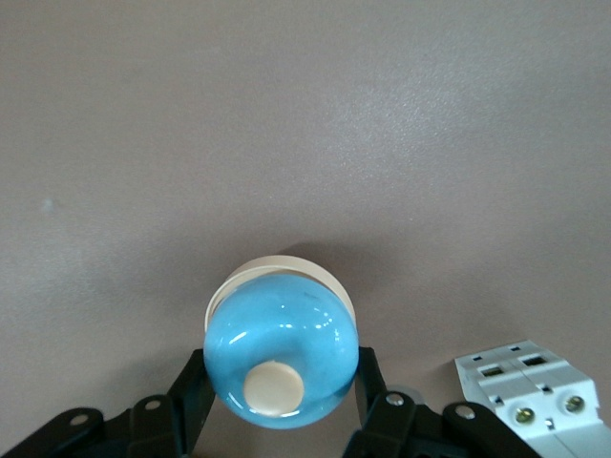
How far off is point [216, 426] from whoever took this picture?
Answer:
about 18.2 centimeters
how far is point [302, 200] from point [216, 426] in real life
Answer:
about 11.9 centimeters
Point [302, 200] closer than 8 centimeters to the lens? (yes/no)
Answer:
no
